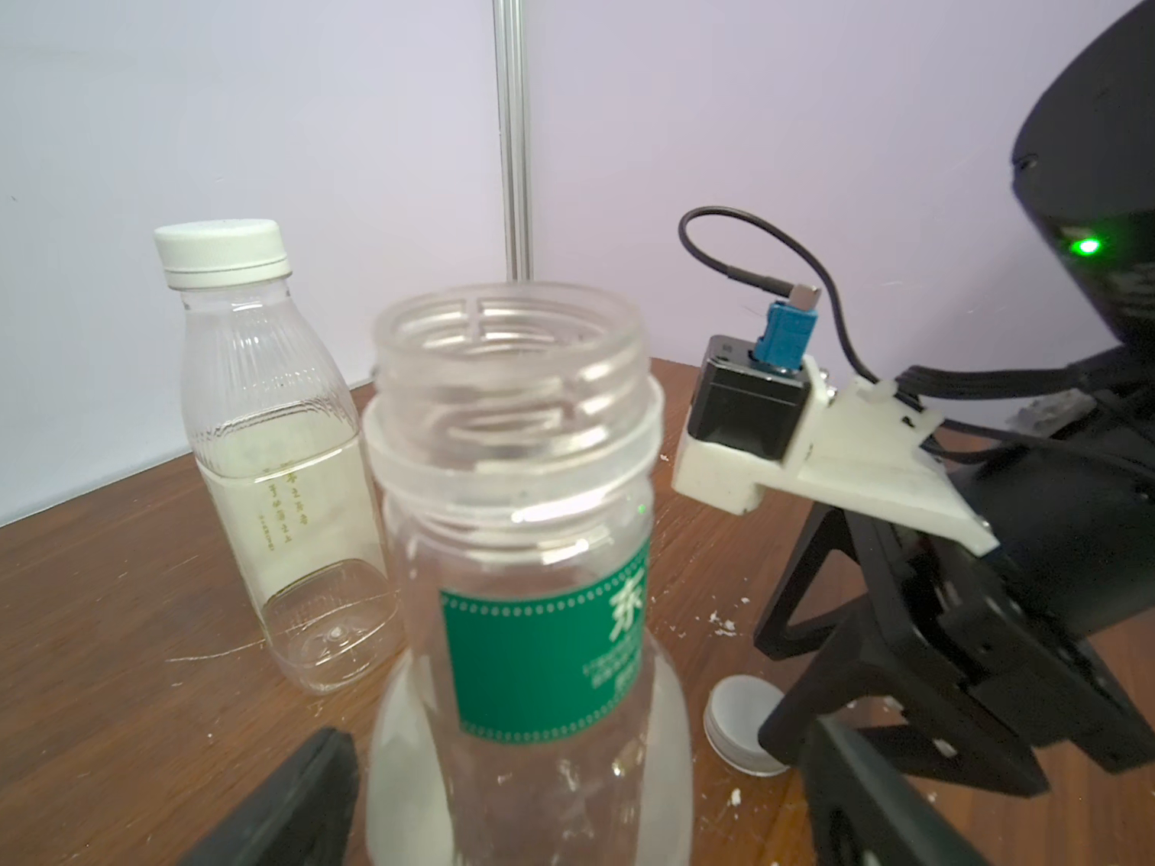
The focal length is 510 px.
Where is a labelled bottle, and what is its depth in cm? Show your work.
Pixel: (271, 418)
Edges: (197, 223), (364, 673)
Size in the image = sqrt((364 - 197)^2 + (673 - 223)^2) = 480 px
True size: about 20.0 cm
Depth = focal length * true size / size in the image = 510 * 20.0 / 480 = 21.2 cm
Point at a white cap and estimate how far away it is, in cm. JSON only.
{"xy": [215, 253], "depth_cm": 17.7}
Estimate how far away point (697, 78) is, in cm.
56.2
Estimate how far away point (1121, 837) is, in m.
0.20
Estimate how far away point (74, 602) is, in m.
0.31
